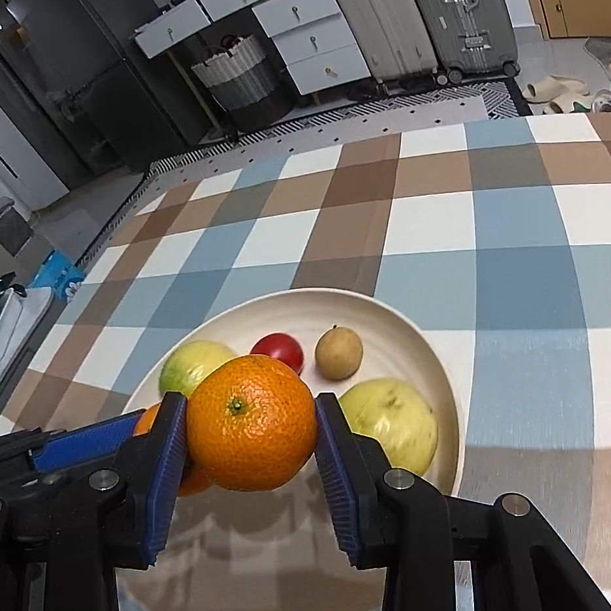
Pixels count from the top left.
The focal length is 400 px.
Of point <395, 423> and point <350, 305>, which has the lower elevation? point <350, 305>
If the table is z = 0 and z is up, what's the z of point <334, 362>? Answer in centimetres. 2.1 centimeters
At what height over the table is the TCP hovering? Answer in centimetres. 8.0 centimeters
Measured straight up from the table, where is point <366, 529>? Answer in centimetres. 10.4 centimeters
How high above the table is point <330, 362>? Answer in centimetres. 2.2 centimeters
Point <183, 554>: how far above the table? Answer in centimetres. 0.0 centimeters
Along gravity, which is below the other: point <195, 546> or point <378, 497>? point <195, 546>
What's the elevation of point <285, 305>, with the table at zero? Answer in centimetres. 2.0 centimeters
